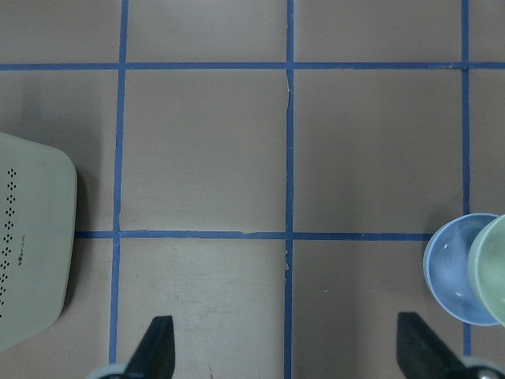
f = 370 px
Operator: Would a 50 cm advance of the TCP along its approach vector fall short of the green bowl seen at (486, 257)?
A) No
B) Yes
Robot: A) No
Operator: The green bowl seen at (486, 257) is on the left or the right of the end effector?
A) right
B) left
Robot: A) right
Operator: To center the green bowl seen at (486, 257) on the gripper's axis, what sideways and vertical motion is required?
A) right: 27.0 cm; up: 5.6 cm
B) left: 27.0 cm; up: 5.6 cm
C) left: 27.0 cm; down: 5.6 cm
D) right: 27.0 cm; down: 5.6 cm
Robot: D) right: 27.0 cm; down: 5.6 cm
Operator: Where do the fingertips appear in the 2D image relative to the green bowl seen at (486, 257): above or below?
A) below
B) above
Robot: A) below
